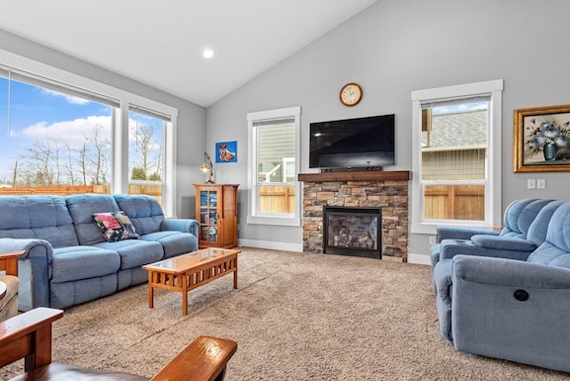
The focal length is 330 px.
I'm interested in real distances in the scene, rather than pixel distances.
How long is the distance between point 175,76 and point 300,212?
2802mm

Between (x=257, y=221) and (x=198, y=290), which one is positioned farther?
(x=257, y=221)

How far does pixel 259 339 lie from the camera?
2.07 metres

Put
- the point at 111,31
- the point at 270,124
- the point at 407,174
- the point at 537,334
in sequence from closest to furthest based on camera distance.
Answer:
1. the point at 537,334
2. the point at 111,31
3. the point at 407,174
4. the point at 270,124

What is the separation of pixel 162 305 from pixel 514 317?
244 centimetres

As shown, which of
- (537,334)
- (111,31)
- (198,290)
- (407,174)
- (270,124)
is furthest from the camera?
(270,124)

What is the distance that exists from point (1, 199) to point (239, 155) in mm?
3430

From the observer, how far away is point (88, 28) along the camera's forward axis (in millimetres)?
3480

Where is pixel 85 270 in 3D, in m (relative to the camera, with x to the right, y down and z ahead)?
(-1.65, 0.66, 2.65)

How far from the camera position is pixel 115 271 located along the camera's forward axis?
2.93 meters

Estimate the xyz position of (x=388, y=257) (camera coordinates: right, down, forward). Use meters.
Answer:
(1.44, 0.94, 4.57)

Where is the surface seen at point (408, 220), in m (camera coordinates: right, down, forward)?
(1.68, 0.41, 4.50)

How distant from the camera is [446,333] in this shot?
204 cm

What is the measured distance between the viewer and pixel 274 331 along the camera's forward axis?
7.25 feet

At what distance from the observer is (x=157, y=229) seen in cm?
419

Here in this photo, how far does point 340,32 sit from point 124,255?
4242 mm

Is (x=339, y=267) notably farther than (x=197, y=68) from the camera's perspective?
No

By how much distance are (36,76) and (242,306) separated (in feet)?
10.7

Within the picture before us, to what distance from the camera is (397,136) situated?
15.0 feet

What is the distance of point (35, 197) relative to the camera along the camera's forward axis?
3133 millimetres

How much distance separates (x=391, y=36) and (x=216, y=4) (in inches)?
95.5

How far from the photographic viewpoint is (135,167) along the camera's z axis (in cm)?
472
